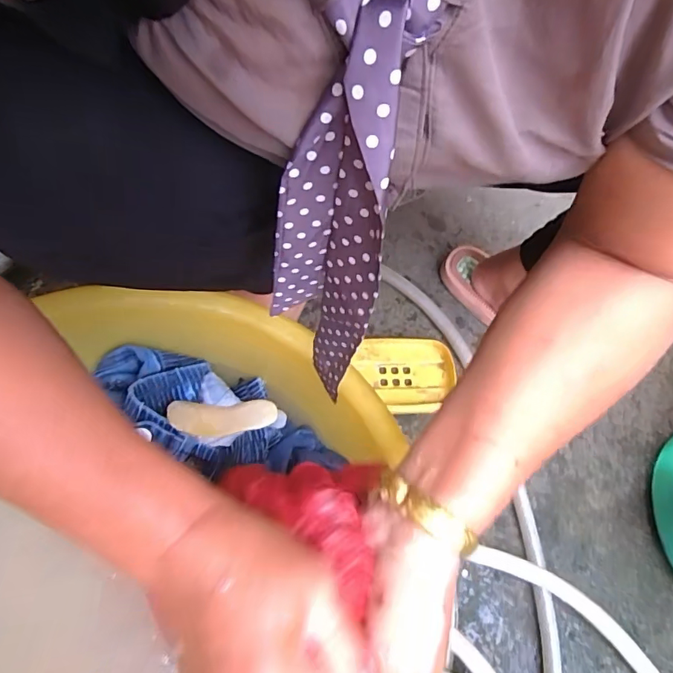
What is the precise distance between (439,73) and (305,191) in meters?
0.075

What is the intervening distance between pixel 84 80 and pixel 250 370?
0.317 meters

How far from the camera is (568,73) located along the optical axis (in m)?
0.185

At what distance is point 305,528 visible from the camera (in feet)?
0.877

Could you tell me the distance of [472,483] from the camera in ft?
0.840

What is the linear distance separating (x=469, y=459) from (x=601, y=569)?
430 millimetres

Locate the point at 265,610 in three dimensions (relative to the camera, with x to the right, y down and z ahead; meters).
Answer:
(-0.033, 0.126, 0.215)

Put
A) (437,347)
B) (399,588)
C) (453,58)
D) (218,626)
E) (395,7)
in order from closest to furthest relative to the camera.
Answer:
(395,7) < (453,58) < (218,626) < (399,588) < (437,347)

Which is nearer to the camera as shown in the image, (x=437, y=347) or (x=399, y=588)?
(x=399, y=588)

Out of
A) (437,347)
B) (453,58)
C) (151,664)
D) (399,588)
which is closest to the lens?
(453,58)

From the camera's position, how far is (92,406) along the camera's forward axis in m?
0.240

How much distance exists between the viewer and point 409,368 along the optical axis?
598 mm

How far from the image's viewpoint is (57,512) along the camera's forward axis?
224 mm

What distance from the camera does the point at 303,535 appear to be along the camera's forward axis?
0.265 meters

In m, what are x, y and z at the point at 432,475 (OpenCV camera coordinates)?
(0.055, 0.080, 0.270)

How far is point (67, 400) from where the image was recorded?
9.32 inches

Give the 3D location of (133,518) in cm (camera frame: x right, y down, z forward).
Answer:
(-9.9, 8.9, 22.9)

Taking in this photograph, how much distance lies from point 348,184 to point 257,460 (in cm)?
27.8

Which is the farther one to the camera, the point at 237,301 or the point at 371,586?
the point at 237,301

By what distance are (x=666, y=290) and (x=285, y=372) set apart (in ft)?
1.041

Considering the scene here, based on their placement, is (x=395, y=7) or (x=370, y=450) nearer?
(x=395, y=7)

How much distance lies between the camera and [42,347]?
9.54 inches

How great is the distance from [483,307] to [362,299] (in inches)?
16.46
